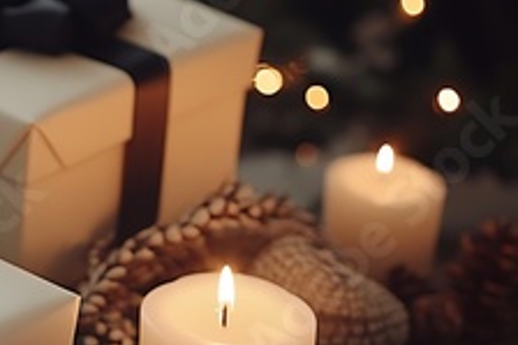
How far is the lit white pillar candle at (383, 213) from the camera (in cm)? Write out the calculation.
Opposite edges: (384, 146), (383, 278)
True size ≈ 6.2 cm
Size in pixels = √((384 - 383)² + (278 - 146)²) = 132 px
Focal length ≈ 2390 px
Distance = focal length × true size / size in pixels = 2390 × 6.2 / 132 = 112.3 cm
